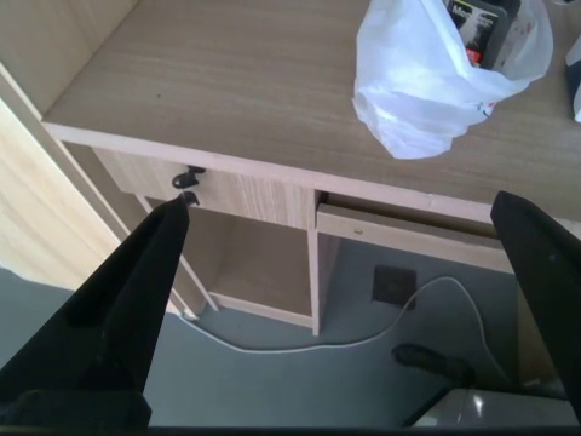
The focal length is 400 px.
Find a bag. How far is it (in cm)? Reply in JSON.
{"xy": [423, 84], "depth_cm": 31.9}
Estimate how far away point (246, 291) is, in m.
0.927
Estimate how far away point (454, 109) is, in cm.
34.1
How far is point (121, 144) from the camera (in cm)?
42.8
